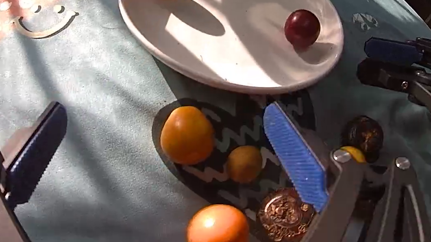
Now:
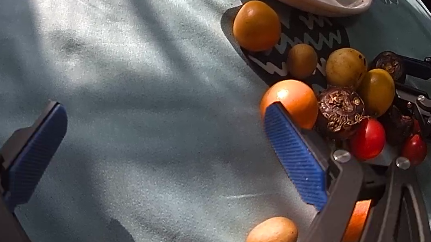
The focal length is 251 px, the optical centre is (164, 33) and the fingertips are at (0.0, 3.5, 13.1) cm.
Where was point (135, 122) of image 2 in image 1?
out of view
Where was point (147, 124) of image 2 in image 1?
out of view
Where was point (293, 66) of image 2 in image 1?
[233, 174]
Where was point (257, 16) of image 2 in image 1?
[186, 129]
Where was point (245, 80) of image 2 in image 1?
[177, 195]
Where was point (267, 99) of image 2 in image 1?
[194, 225]
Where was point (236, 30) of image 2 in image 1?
[162, 147]
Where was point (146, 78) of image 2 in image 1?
[77, 205]
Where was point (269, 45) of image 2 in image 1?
[201, 158]
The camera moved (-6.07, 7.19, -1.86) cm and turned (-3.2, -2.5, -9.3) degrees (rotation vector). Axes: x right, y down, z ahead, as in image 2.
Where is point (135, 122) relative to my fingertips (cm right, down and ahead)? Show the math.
In image 1: out of view, so can't triangulate
Depth by eye ≈ 14.3 cm
Right of the camera ≈ -1.7 cm
Down from the camera ≈ 5.4 cm
Offset = (right, down, depth) - fingertips = (-1.7, 5.4, 14.3) - (0.0, 3.5, 13.1) = (-1.7, 1.9, 1.2) cm
Is that point where the fingertips would close? no
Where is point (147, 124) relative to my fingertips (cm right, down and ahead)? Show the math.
In image 1: out of view, so can't triangulate
Depth by eye ≈ 14.3 cm
Right of the camera ≈ -1.0 cm
Down from the camera ≈ 5.5 cm
Offset = (right, down, depth) - fingertips = (-1.0, 5.5, 14.3) - (0.0, 3.5, 13.1) = (-1.0, 2.0, 1.2) cm
Is that point where the fingertips would close? no
